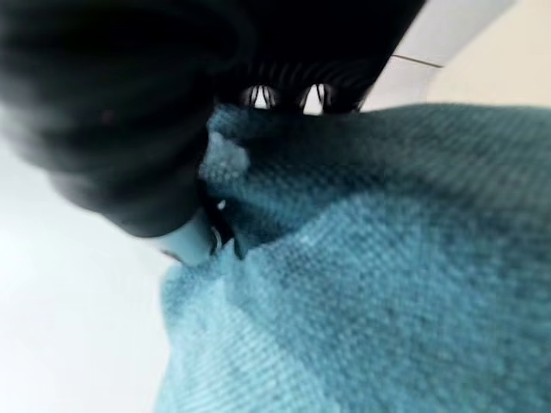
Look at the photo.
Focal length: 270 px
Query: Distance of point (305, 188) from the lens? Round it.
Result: 7 cm
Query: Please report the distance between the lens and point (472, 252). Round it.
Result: 6 cm
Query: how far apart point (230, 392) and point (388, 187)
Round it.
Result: 7 cm
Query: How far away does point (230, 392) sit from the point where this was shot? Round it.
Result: 7 cm
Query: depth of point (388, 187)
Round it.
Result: 7 cm
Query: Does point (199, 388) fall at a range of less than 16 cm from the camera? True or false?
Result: true
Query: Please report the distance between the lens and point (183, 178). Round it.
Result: 7 cm
